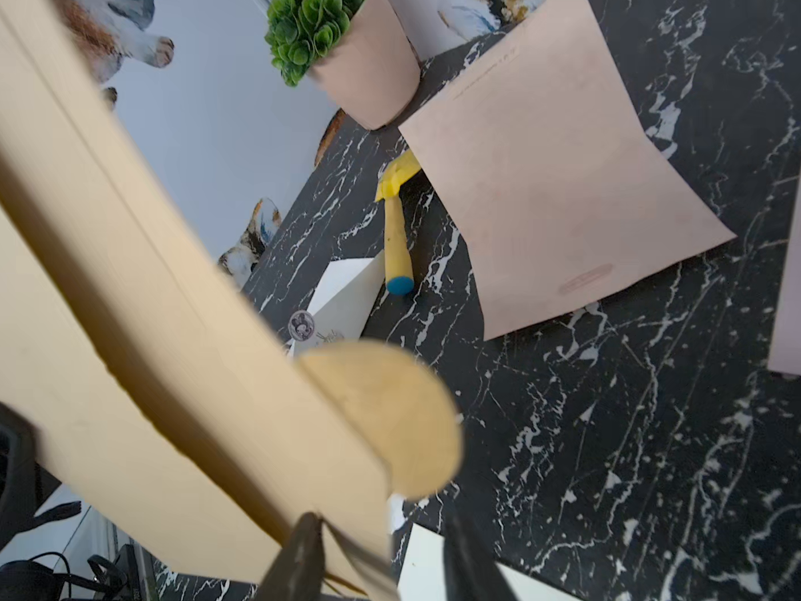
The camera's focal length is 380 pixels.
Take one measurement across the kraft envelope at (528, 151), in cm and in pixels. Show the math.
Actual span ≈ 17.3 cm
Opposite edges: (474, 62), (613, 292)
Span in the image = √((613 − 474)² + (292 − 62)²) = 269 px
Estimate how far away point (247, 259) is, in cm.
70.4
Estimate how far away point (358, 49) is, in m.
0.455
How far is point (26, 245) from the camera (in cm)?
7.1
